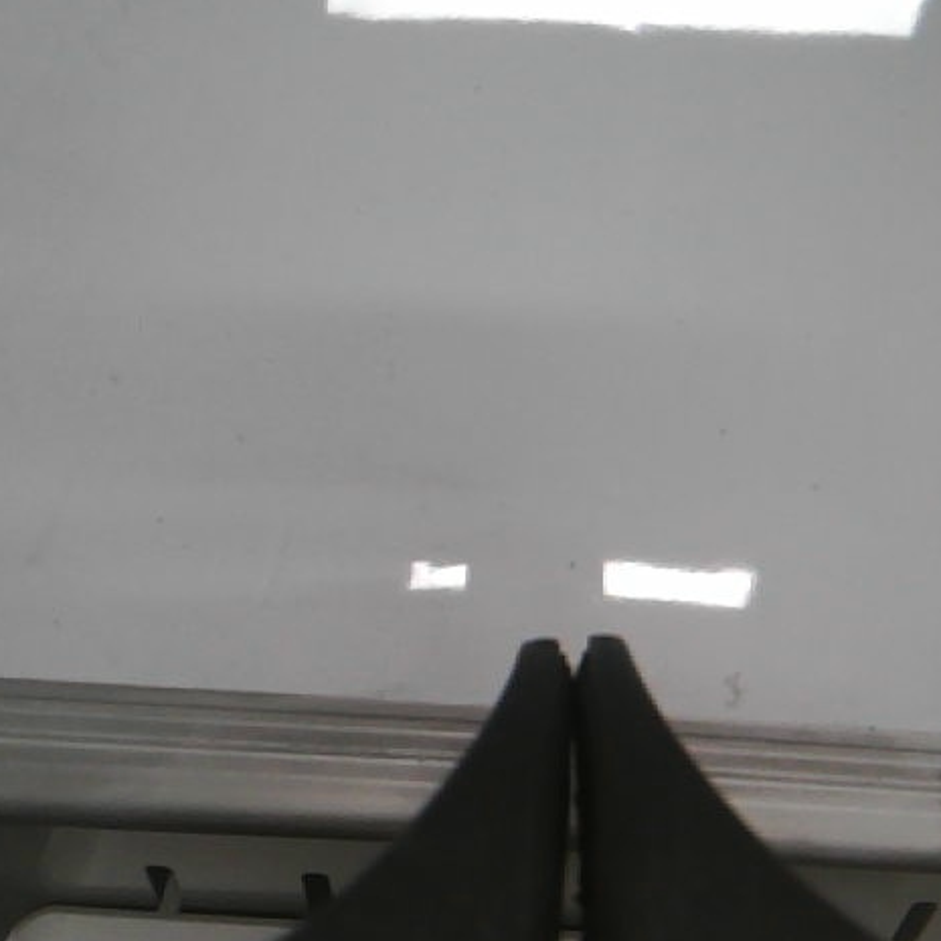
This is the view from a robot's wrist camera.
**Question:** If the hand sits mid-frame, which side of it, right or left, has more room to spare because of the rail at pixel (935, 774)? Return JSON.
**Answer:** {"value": "left"}

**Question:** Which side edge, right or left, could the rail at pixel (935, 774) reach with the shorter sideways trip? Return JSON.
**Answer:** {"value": "right"}

